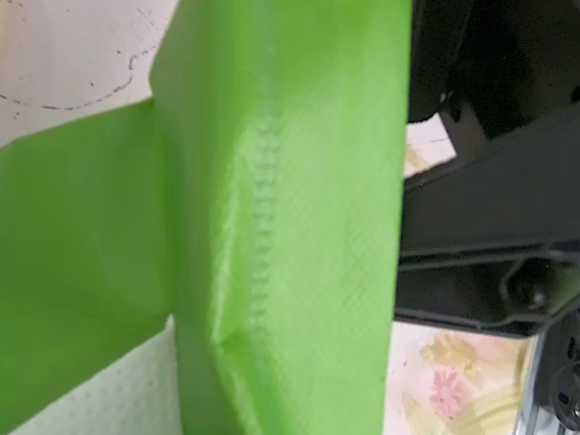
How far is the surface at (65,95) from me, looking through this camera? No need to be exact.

It's roughly 28cm from the lens.

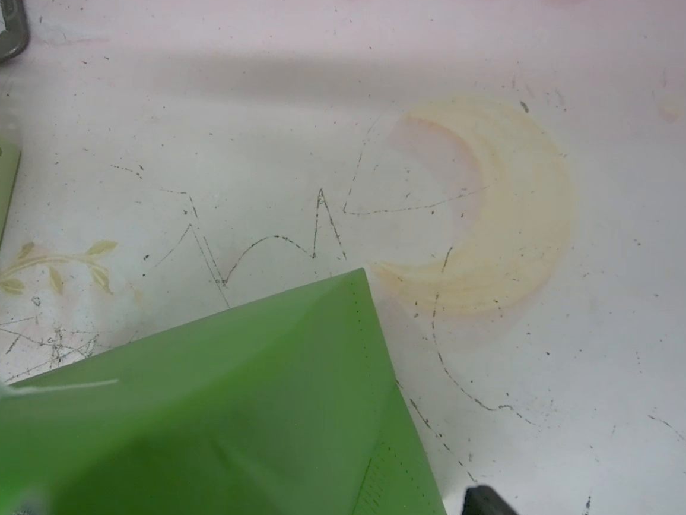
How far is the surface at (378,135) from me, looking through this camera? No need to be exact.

It's roughly 31cm from the lens.

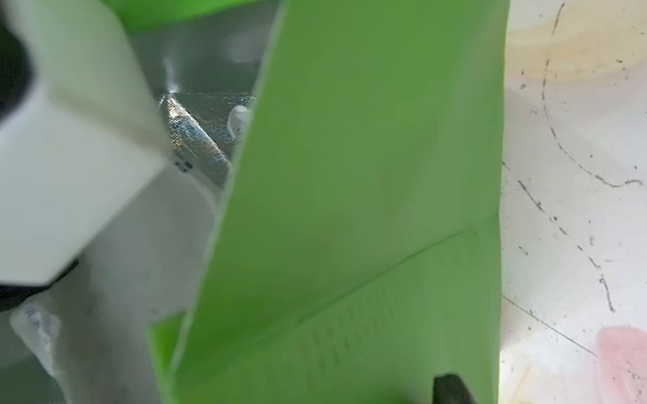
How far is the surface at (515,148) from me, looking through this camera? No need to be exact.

It's roughly 25cm from the lens.

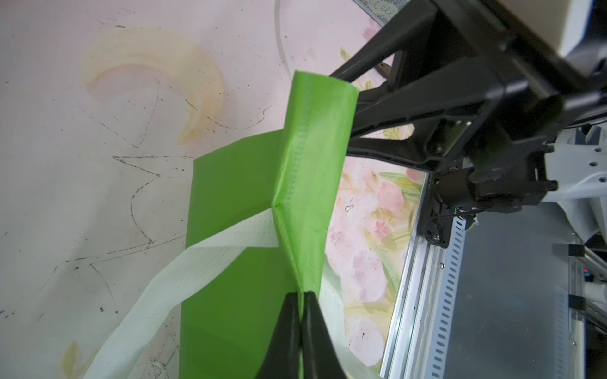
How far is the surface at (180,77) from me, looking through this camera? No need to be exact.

It's roughly 27cm from the lens.

